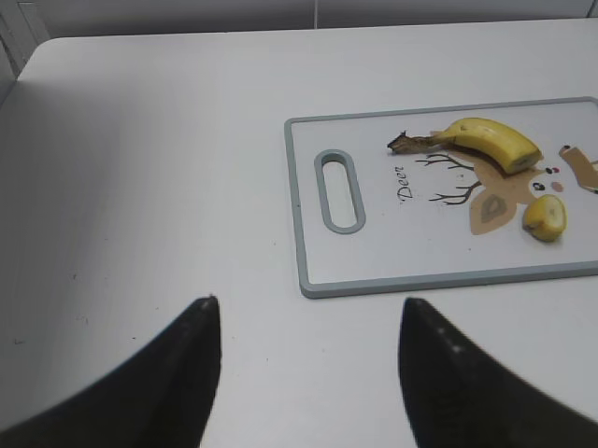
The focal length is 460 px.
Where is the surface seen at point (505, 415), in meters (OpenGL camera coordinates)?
(0.030, -0.031, -0.069)

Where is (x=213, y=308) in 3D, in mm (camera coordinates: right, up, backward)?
(-22, -24, -112)

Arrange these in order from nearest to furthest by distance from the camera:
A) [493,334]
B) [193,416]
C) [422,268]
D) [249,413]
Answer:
1. [193,416]
2. [249,413]
3. [493,334]
4. [422,268]

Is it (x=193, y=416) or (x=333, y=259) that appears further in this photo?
(x=333, y=259)

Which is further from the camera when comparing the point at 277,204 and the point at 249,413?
the point at 277,204

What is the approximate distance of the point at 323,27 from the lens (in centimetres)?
68.7

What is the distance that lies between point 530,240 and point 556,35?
1.241ft

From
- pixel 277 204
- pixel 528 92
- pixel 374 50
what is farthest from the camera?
pixel 374 50

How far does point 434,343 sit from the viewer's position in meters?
0.093

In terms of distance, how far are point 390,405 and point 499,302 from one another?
127 mm

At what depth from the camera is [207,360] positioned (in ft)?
0.345

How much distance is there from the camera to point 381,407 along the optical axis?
32.2 centimetres

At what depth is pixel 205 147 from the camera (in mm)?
496

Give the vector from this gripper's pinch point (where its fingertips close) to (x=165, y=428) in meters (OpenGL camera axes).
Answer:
(-0.025, -0.005, 0.042)

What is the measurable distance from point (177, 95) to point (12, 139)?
183 millimetres

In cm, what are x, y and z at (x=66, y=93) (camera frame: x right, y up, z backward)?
(-28.3, 14.0, -55.7)

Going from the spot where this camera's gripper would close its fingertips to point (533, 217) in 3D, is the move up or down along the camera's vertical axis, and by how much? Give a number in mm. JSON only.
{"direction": "up", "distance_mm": 26}

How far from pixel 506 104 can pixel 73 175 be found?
481mm

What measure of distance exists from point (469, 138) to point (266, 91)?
0.793ft

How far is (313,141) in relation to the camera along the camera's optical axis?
0.495m

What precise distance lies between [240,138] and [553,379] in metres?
0.363

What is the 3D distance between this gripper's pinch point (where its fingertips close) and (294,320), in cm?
25.1

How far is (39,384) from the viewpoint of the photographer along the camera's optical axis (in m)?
0.335

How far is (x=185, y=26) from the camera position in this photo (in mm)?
675

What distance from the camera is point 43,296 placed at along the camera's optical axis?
38.1cm

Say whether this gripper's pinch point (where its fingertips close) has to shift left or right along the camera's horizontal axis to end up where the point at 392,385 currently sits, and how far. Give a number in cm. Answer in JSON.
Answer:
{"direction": "right", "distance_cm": 6.3}
